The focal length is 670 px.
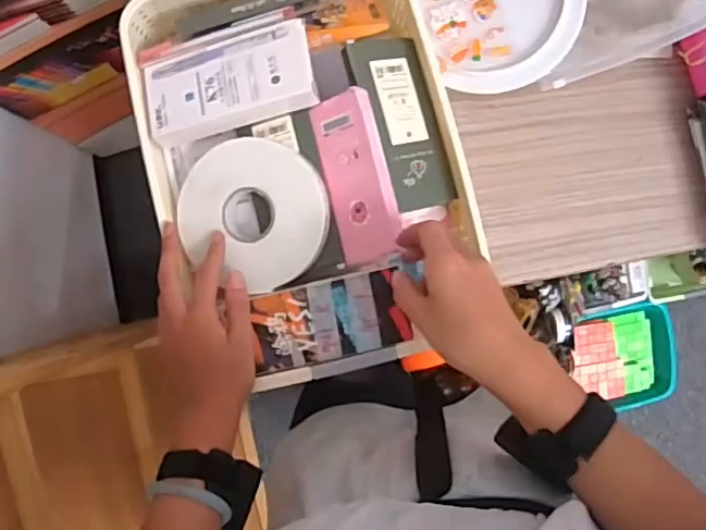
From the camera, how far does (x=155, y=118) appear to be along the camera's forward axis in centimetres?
53.6

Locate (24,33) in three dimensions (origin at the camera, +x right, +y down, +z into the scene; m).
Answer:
(-0.401, -0.288, 0.720)

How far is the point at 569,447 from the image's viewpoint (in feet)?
1.274

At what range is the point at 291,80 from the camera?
1.713 feet

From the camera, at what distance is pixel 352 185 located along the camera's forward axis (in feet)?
1.744

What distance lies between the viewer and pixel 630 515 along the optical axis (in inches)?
14.09

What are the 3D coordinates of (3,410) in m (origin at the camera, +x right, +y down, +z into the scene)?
(-0.253, 0.107, 0.432)

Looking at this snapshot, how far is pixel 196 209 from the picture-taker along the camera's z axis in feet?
1.773

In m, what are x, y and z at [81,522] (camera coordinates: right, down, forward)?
(-0.333, 0.322, 0.739)

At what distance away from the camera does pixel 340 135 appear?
1.736ft

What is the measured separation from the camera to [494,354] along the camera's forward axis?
40.0 cm

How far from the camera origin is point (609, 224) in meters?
0.621
